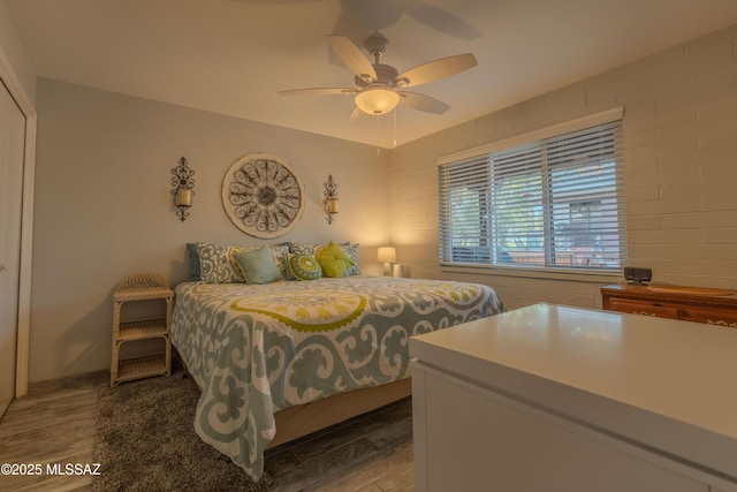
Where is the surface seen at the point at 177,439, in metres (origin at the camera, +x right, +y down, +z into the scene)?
(-1.03, 1.05, 1.80)

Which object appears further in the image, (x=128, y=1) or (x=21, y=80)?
(x=21, y=80)

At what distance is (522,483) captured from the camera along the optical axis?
1.54 feet

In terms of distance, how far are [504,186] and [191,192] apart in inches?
121

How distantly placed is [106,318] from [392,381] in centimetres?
248

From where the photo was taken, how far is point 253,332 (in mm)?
1496

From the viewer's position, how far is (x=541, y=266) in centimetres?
308

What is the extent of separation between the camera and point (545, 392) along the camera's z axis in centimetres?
46

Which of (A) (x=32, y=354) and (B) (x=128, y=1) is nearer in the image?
(B) (x=128, y=1)

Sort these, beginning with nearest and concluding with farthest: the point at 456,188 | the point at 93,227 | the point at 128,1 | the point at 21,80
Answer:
the point at 128,1, the point at 21,80, the point at 93,227, the point at 456,188

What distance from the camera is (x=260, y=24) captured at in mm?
2023

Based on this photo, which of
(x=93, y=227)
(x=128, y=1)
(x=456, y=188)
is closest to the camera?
(x=128, y=1)

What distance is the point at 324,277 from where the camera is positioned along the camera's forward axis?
3.35m

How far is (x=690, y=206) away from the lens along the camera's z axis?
2.23 meters

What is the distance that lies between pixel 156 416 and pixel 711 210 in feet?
12.3

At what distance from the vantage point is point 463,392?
0.56 meters

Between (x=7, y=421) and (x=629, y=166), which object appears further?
(x=629, y=166)

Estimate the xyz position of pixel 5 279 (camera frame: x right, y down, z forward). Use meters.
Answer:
(-2.37, 0.22, 2.16)

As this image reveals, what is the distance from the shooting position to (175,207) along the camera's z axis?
3105mm

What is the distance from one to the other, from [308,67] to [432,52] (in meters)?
0.91

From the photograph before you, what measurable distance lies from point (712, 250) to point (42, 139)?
4.83 meters

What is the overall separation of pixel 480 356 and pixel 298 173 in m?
3.57

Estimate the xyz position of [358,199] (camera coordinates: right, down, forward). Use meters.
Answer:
(-0.13, -0.60, 4.35)
